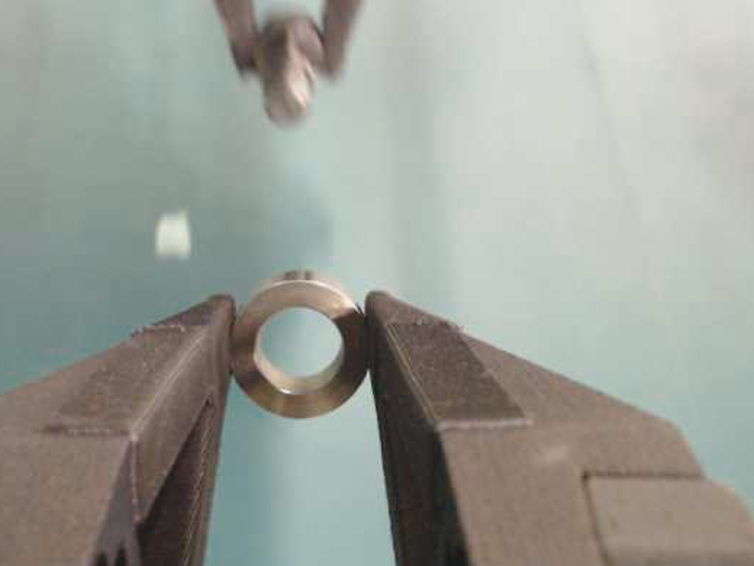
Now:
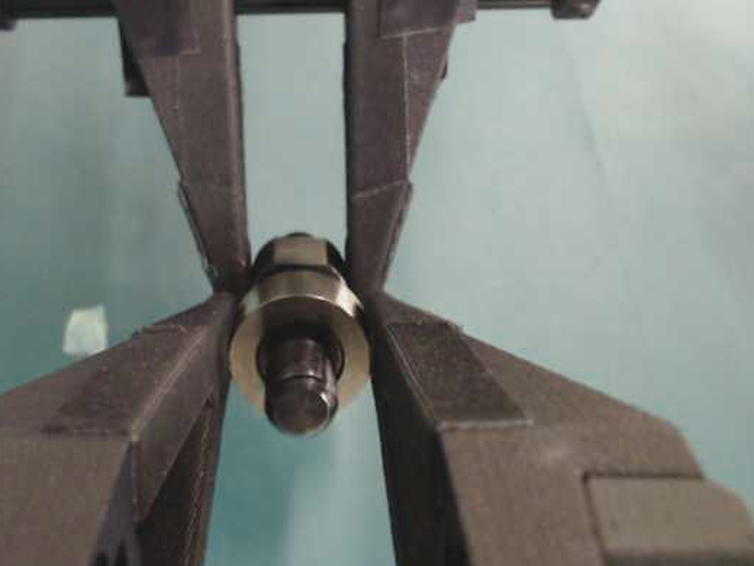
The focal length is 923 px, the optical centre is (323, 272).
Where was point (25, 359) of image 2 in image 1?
[136, 259]
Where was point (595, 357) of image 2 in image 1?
[586, 250]
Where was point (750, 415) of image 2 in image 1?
[716, 292]
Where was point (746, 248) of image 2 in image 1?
[717, 163]
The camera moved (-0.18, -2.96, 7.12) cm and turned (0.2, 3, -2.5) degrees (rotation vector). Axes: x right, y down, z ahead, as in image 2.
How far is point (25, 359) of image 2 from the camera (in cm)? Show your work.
Match in image 1: (136, 259)
Lens distortion: small
Without the rotation = (136, 259) rotated by (-0.2, -3, 2.5) degrees = (86, 253)
Shift in y = 253 − 359 = -106 px
Pixels from centre = 253 − 272 = -19 px
Depth = (focal length × move down − pixels from centre × move ahead) ÷ shift = (923 × (-2.96) − (-19) × 7.12) ÷ (-106) = (-2732.08 − (-135.28)) ÷ (-106) = -2596.8 ÷ (-106) = 24.5 cm
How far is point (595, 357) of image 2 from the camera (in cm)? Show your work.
Match in image 1: (586, 250)
Lens distortion: small
Without the rotation = (586, 250) rotated by (-0.2, -3, 2.5) degrees = (535, 264)
Shift in y = 264 − 357 = -93 px
Pixels from centre = 264 − 272 = -8 px
Depth = (focal length × move down − pixels from centre × move ahead) ÷ shift = (923 × (-2.96) − (-8) × 7.12) ÷ (-93) = (-2732.08 − (-56.96)) ÷ (-93) = -2675.12 ÷ (-93) = 28.8 cm
